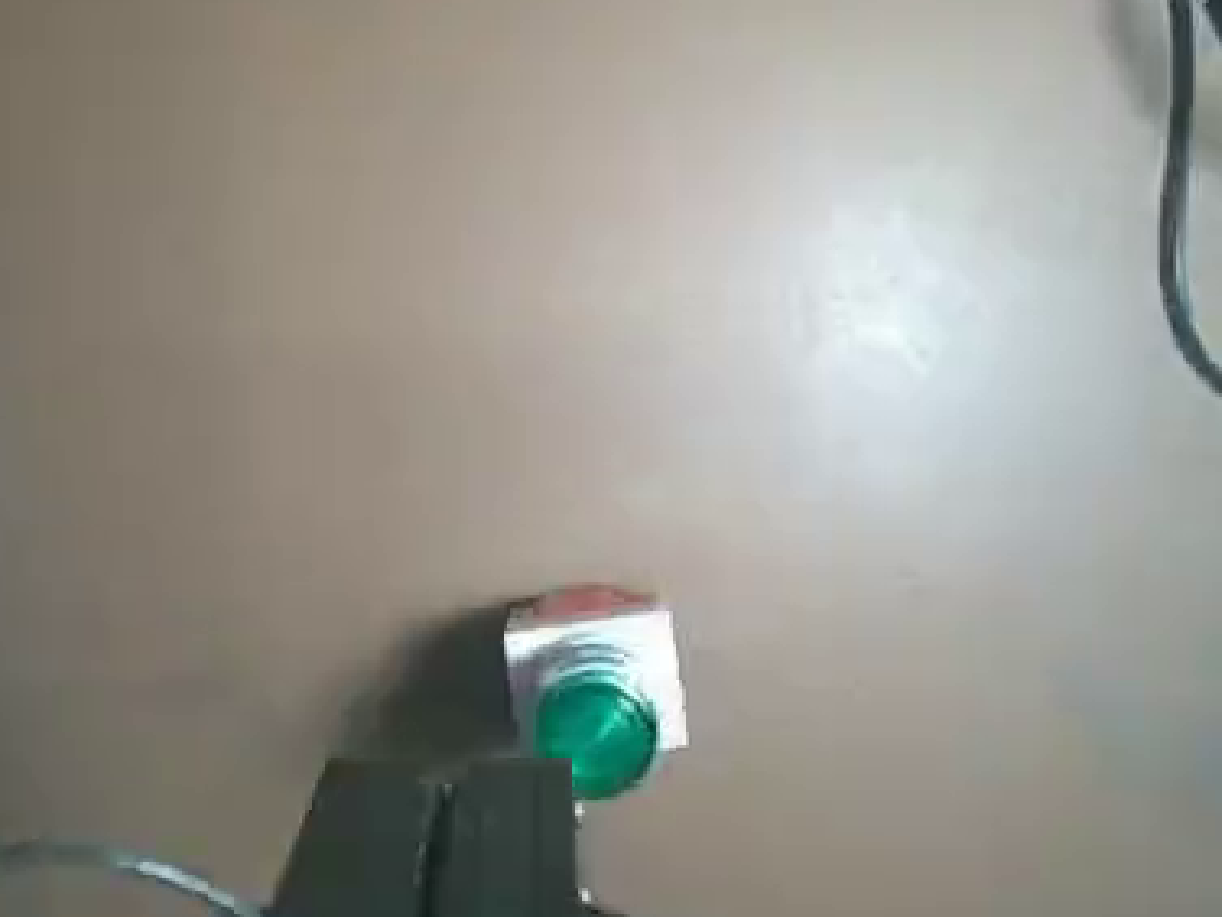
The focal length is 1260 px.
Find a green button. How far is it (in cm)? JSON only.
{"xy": [596, 720], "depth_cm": 24.2}
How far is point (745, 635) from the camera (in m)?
0.319
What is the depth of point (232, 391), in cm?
31.7
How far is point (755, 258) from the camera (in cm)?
30.9
